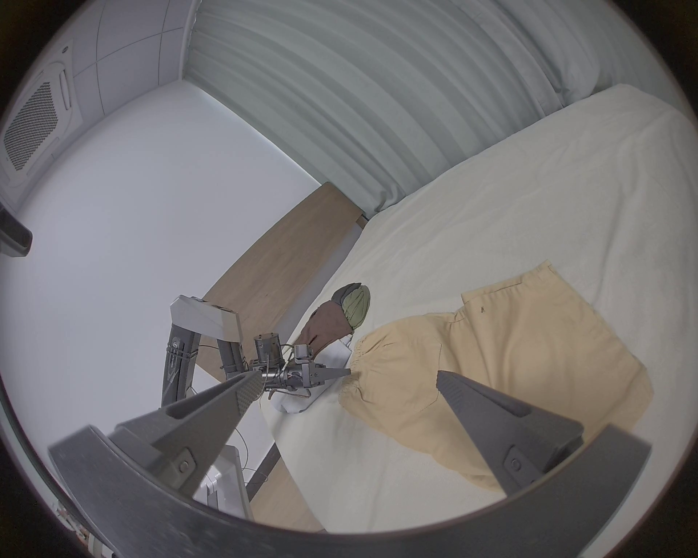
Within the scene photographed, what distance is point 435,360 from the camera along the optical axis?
0.26m

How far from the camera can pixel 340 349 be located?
0.51 metres

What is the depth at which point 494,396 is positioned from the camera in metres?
0.05

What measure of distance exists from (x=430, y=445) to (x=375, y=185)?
4.619ft

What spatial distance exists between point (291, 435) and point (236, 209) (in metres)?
1.23

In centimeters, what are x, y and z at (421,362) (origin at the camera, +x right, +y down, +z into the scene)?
(11.7, 13.4, 27.8)

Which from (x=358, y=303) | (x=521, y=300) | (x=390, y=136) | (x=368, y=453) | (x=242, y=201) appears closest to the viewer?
(x=521, y=300)

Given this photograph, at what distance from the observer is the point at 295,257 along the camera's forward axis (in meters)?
1.13

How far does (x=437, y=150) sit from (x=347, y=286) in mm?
964

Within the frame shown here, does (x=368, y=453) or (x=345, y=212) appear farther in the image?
(x=345, y=212)

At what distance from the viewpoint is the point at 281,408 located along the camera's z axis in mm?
488

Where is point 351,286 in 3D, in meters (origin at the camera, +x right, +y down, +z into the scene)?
(0.011, 0.026, 0.710)

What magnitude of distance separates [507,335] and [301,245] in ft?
3.75

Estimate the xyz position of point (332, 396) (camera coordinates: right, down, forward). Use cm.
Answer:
(-4.0, 28.6, 41.8)

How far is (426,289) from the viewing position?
43.2cm

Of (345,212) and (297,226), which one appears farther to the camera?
(345,212)

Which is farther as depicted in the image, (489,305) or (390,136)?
(390,136)

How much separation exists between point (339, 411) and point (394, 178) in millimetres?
1315

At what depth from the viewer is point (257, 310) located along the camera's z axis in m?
0.95

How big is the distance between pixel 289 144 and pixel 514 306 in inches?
63.91

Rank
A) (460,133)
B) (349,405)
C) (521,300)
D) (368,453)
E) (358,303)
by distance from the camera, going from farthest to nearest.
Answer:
1. (460,133)
2. (358,303)
3. (349,405)
4. (368,453)
5. (521,300)

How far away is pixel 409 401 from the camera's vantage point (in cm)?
24.1

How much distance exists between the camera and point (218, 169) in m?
1.04
